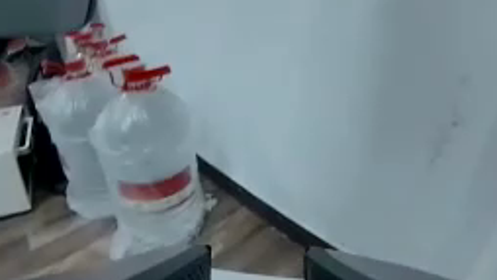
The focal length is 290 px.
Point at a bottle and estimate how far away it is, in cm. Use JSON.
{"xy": [143, 134], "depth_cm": 65.7}
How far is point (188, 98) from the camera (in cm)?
100.3
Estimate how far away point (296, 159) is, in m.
0.719
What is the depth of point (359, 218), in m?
0.631
